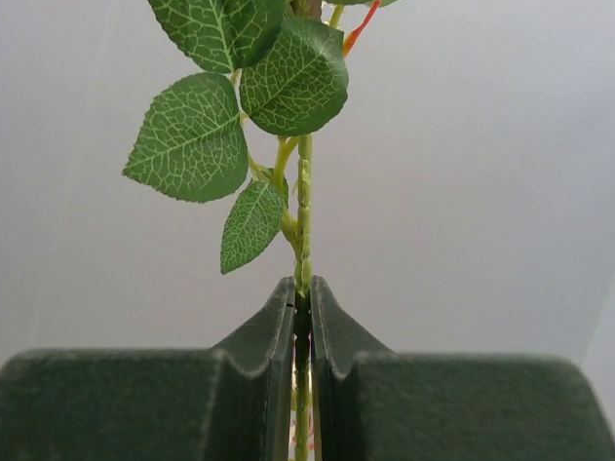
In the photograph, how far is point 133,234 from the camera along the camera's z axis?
0.580 m

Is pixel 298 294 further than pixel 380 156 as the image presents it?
No

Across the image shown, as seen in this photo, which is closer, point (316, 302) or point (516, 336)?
point (316, 302)

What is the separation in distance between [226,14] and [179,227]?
517 mm

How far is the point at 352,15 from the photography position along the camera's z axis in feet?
1.584

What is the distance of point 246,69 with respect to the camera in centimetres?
10.7

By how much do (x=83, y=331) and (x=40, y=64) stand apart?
40.9cm

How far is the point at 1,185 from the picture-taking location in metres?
0.582

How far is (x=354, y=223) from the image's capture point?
1.854 ft

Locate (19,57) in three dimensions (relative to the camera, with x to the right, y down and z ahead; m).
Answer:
(-0.430, -0.258, 0.567)

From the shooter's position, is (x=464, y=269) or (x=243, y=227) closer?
(x=243, y=227)

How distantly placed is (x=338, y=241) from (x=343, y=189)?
76 millimetres

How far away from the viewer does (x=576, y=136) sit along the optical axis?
53.8 cm

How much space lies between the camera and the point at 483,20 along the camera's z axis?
53.1 cm

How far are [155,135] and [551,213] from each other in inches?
23.68

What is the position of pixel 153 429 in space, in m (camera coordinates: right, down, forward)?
(-0.012, 0.016, 0.030)

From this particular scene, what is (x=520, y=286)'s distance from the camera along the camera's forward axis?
559mm

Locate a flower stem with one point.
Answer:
(304, 193)
